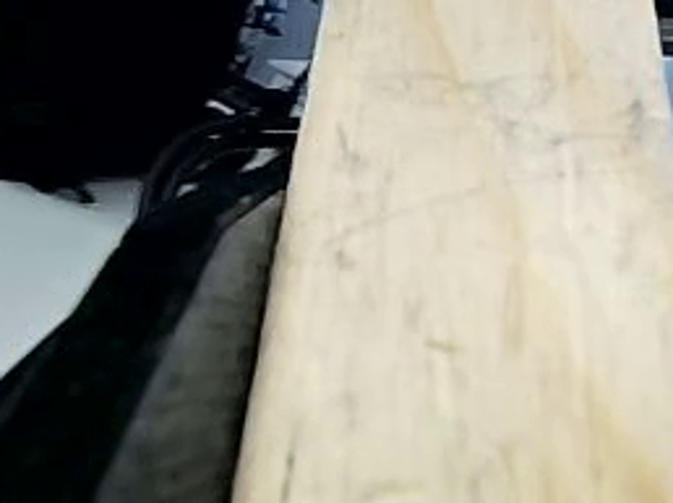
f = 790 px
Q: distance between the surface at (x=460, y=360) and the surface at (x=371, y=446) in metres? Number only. 0.010
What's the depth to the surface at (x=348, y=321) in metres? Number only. 0.075
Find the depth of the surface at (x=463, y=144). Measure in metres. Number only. 0.081
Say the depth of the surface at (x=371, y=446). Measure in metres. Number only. 0.070
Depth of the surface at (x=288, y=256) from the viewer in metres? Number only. 0.080
